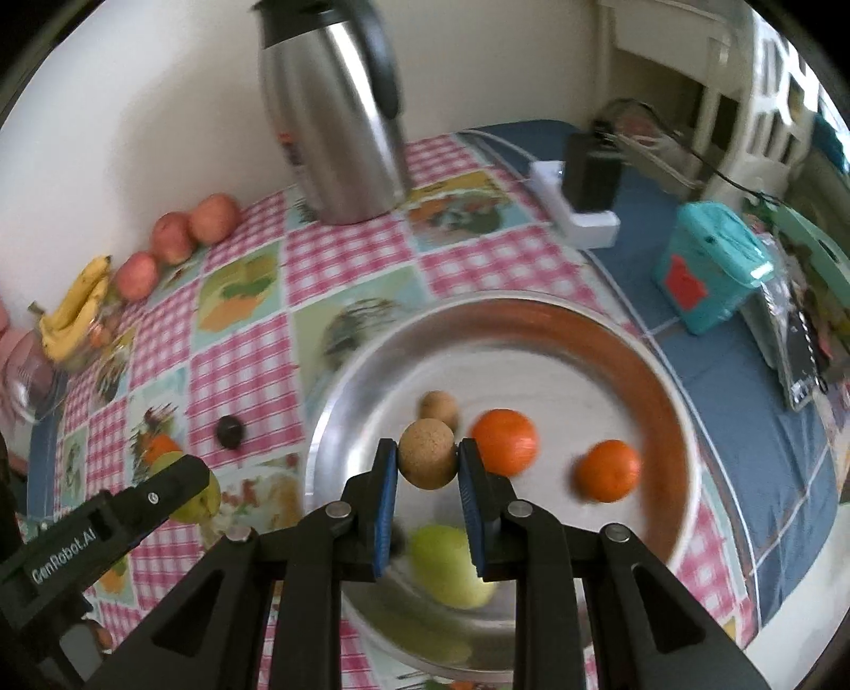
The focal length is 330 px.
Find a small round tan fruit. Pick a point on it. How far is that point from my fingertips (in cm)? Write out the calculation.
Where the fingertips would meet: pixel (426, 454), depth ≈ 12.9 cm
Small round tan fruit: pixel (426, 444), depth ≈ 11.6 cm
Ahead = object depth - fingertip depth = 11.6 - 12.9 = -1.3 cm
Right of the fingertips ≈ 0.0 cm
Down from the fingertips ≈ -0.8 cm
Distance = √(ahead² + right² + down²) = √((-1.3)² + 0.0² + (-0.8)²) = 1.5 cm
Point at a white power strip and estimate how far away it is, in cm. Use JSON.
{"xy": [585, 231], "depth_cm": 24.1}
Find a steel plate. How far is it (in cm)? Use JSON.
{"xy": [538, 355], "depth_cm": 21.3}
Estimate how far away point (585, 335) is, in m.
0.195
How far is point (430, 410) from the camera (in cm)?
19.0
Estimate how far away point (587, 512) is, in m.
0.166
